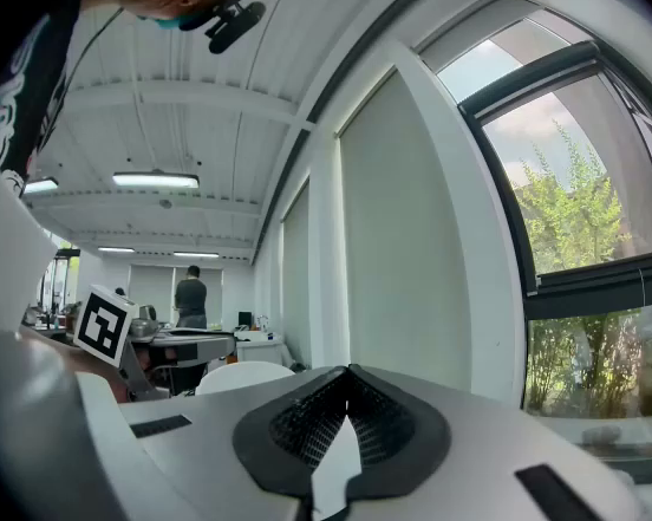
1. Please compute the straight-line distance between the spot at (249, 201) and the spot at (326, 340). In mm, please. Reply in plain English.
They're about 3229 mm apart.
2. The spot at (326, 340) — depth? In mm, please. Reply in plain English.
1052 mm.
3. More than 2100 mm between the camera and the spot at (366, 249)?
no
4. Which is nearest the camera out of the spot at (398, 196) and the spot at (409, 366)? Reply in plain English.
That would be the spot at (409, 366).
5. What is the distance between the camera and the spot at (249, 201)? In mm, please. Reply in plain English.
About 3368 mm.
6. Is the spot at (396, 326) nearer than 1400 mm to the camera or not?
yes
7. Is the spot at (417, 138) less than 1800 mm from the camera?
yes
